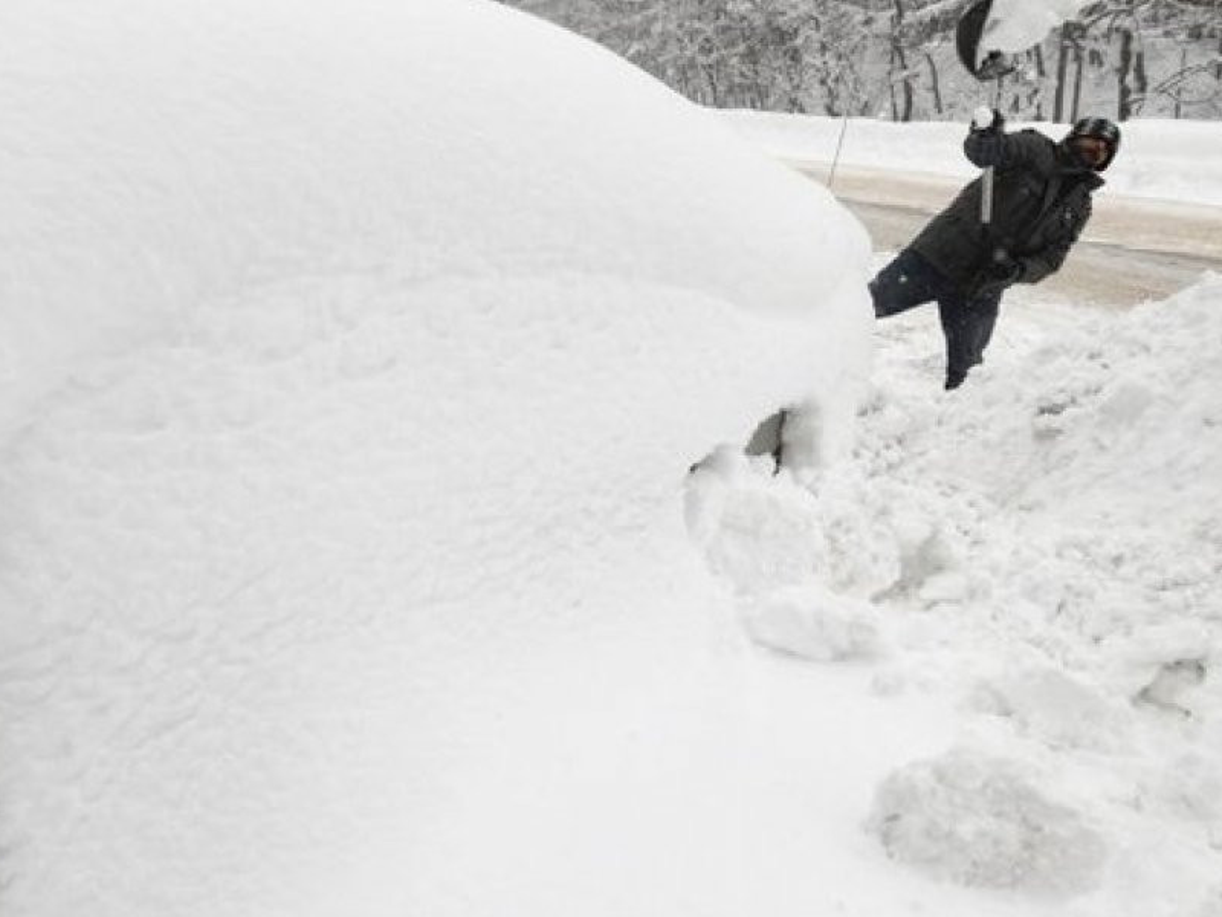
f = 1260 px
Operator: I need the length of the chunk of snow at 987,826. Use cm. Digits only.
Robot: 53
